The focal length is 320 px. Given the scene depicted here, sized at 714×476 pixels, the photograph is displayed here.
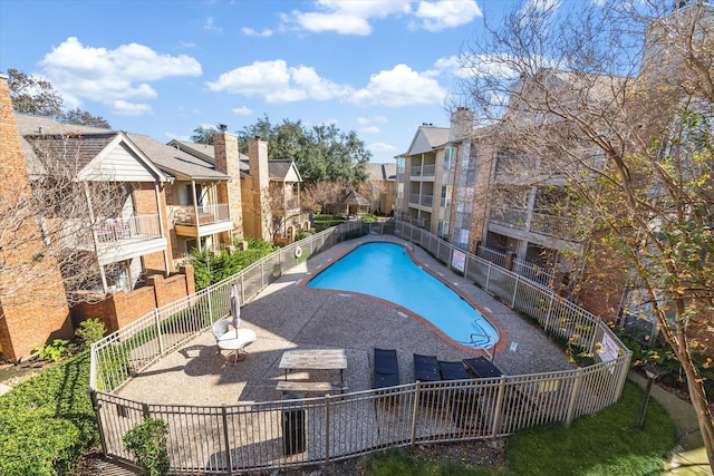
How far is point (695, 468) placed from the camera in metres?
6.05

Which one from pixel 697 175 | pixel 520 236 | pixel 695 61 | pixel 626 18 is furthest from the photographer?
pixel 520 236

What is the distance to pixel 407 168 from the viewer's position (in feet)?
110

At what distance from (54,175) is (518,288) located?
52.8ft

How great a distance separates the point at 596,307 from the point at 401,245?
14800 mm

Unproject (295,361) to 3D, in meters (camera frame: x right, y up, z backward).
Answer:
(-1.54, -3.08, -8.00)

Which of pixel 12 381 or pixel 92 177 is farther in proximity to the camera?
pixel 92 177

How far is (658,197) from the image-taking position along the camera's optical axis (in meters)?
6.30

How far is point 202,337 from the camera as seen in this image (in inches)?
400

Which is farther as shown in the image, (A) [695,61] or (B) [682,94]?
(B) [682,94]

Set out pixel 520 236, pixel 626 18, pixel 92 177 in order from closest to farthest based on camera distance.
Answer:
pixel 626 18 < pixel 92 177 < pixel 520 236

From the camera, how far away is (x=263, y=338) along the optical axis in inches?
407

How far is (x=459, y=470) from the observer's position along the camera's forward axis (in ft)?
18.7

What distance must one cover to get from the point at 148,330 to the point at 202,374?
1.97 metres

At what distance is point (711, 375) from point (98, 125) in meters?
46.0

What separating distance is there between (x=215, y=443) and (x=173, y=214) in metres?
13.7

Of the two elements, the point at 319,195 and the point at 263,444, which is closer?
the point at 263,444

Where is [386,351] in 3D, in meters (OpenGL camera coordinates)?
(0.82, -3.16, -8.92)

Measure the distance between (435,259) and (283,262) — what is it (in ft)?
33.4

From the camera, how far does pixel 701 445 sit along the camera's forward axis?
6594 mm

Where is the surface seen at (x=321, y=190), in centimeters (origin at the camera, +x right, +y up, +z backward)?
(-404, 552, -3697)

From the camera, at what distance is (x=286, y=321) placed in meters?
11.6

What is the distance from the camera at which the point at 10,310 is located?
8367mm
